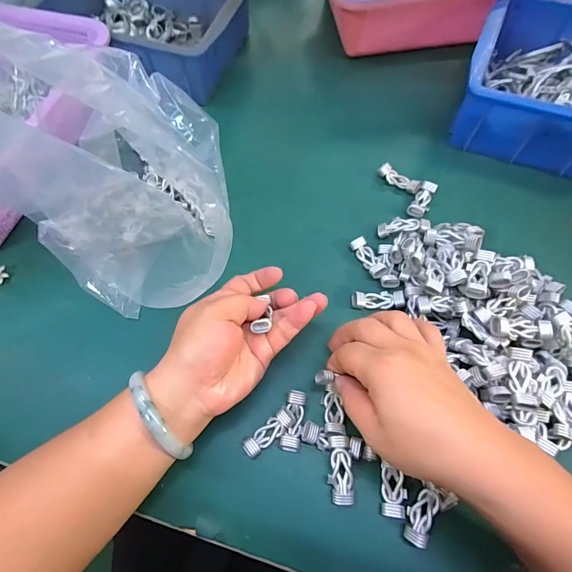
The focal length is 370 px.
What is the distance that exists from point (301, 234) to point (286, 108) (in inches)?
7.43

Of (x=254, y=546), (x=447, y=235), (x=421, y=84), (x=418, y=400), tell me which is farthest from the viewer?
(x=421, y=84)

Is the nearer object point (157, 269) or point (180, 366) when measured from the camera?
point (180, 366)

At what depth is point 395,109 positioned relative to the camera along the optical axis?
46.8 centimetres

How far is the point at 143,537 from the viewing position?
350 mm

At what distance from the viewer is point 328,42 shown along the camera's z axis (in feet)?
1.745

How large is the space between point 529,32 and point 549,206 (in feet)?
0.689

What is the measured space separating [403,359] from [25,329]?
316 millimetres

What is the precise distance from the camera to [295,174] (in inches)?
16.21

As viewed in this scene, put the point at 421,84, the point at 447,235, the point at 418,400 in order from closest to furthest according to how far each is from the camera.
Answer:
the point at 418,400 → the point at 447,235 → the point at 421,84

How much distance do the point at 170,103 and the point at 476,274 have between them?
302 mm

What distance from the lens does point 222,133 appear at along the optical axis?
0.422 m

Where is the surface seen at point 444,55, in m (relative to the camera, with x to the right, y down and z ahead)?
(0.195, -0.289, 0.503)

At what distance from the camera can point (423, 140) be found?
0.442m

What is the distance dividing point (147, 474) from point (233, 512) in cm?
7.3

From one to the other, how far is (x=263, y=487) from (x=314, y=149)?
1.145 ft

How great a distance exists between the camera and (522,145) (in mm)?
400

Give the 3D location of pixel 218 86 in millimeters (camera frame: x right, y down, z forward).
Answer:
(-86, -248, 466)

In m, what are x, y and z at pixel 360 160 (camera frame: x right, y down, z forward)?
(0.080, -0.138, 0.428)

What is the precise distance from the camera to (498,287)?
31.8 cm

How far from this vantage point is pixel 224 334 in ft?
0.799

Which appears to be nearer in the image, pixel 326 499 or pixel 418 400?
pixel 418 400

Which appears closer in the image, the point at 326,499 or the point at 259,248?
the point at 326,499
